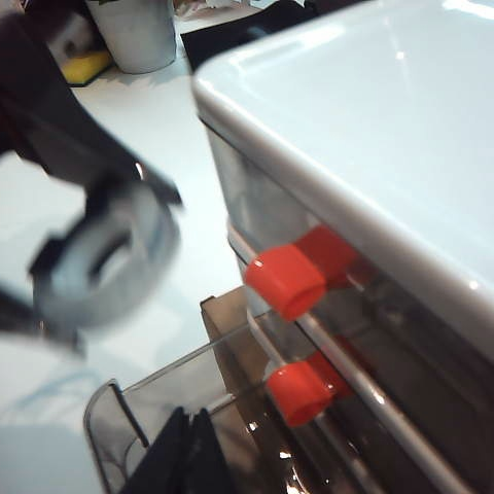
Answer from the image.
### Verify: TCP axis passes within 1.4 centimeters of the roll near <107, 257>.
nope

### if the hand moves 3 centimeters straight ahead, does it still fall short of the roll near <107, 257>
yep

